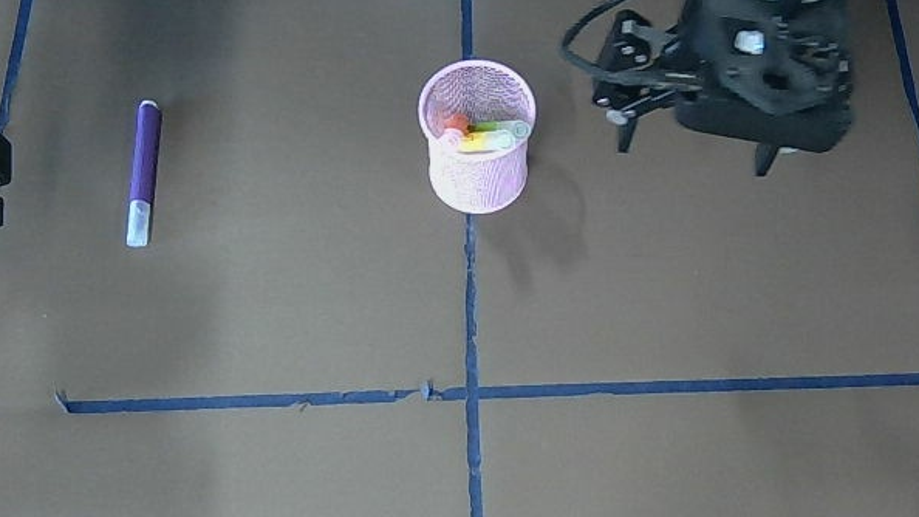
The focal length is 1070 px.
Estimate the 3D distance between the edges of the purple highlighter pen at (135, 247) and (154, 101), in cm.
13.0
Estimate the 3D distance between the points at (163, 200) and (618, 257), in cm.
38.1
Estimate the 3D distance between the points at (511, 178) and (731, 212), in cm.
19.0
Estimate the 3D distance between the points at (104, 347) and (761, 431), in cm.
51.9
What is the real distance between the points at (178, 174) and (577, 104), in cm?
34.8
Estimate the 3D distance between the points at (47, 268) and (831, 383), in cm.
63.4
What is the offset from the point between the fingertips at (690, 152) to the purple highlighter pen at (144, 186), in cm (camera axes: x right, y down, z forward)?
-42.6, 0.9, 17.9
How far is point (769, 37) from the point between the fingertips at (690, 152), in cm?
15.4
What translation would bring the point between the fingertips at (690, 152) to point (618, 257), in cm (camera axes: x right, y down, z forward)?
-3.5, 6.8, 18.6
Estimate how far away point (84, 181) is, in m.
0.892
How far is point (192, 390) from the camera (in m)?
0.825
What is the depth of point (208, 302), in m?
0.855
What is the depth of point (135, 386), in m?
0.824
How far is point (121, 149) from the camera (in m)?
0.907
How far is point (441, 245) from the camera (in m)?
0.883
